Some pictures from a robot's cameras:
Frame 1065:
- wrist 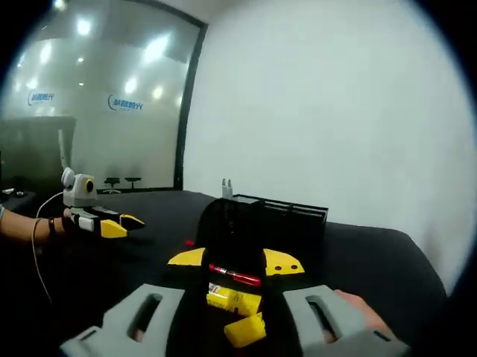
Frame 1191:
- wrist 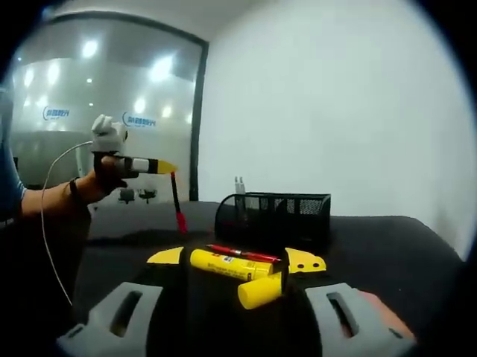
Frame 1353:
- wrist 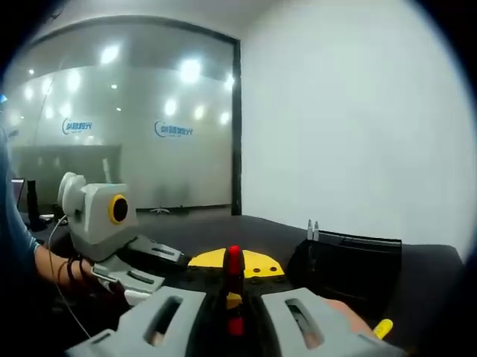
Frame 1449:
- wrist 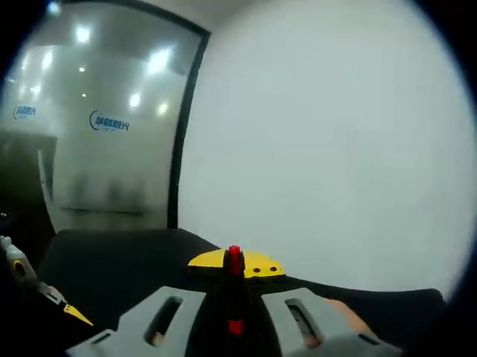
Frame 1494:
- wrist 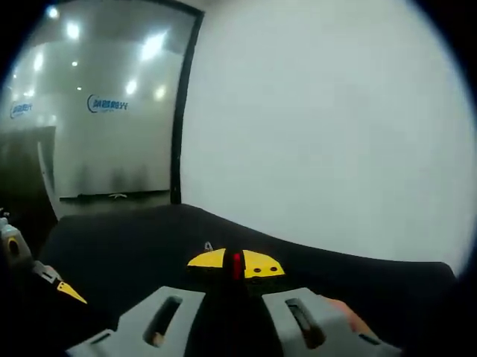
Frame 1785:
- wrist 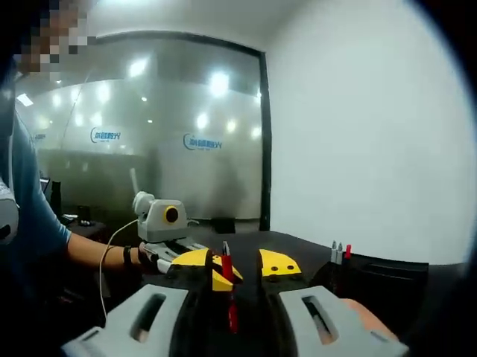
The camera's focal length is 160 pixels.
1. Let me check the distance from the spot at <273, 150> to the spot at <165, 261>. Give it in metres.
I get 0.967 m.
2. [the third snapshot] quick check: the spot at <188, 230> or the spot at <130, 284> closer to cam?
Should be the spot at <130, 284>.
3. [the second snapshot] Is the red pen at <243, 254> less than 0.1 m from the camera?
no
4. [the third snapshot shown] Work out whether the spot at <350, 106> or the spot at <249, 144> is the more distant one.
It's the spot at <249, 144>.
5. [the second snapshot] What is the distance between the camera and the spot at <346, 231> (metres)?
It's roughly 0.310 m from the lens.
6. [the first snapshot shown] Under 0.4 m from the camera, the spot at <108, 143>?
no
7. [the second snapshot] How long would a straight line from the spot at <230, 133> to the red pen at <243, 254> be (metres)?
Roughly 0.754 m.
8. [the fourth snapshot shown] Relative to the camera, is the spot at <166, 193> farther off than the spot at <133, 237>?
yes
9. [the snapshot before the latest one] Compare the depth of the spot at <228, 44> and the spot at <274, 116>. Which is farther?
The spot at <228, 44> is further away.
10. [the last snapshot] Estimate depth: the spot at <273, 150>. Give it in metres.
It's about 1.022 m away.
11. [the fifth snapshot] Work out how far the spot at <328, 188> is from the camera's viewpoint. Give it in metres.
About 0.352 m from the camera.
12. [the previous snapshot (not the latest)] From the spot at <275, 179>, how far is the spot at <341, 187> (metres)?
Somewhere around 0.197 m.
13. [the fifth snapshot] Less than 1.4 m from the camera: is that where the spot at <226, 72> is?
yes
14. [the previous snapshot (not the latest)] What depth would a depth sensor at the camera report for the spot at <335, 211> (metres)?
0.338 m or so.
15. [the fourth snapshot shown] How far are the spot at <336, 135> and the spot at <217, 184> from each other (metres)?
Roughly 0.470 m in a straight line.
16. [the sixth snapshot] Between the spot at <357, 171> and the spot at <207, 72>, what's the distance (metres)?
Straight line: 1.125 m.
